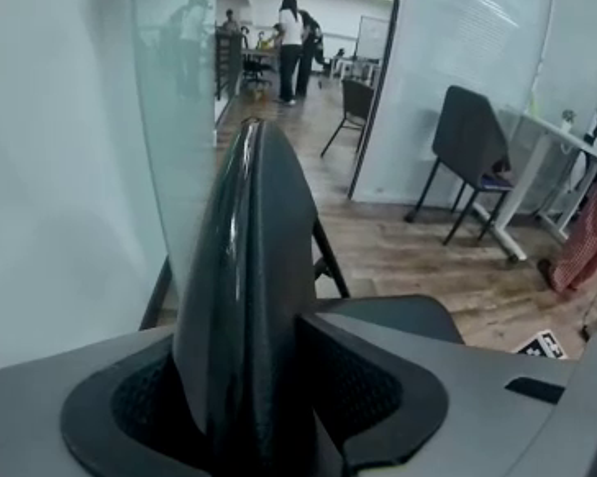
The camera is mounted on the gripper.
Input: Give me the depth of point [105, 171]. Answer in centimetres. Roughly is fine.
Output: Roughly 42 cm.
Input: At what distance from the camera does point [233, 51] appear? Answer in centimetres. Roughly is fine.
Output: Maybe 287 cm.
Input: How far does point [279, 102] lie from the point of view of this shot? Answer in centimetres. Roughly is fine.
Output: 348 cm or so.
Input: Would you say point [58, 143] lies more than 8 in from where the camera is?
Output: Yes
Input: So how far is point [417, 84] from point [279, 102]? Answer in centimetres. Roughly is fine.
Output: Close to 282 cm.
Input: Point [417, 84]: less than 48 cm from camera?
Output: No
